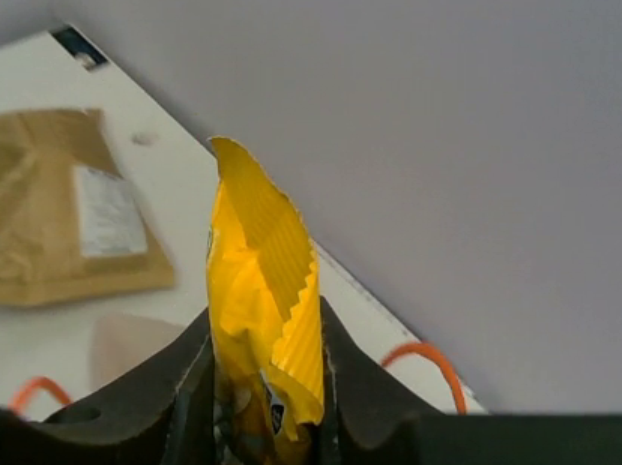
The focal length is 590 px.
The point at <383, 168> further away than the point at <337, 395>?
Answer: Yes.
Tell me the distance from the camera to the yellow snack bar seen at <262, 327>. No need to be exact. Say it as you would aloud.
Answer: Ten centimetres.
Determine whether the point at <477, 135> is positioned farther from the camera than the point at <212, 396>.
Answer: Yes.
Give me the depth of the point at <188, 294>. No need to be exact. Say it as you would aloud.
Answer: Sixty centimetres.
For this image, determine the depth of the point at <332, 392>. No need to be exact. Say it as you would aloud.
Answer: Nine centimetres.
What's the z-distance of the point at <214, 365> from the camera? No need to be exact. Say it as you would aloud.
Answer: Eleven centimetres.
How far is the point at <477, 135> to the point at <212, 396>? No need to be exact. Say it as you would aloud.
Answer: Thirty-six centimetres.
